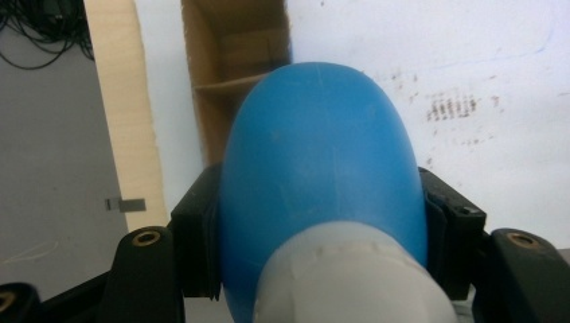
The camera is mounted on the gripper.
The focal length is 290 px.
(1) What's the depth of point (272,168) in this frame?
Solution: 74 mm
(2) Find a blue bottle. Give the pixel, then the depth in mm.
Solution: (320,167), 72 mm
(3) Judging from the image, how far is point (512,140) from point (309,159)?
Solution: 494 mm
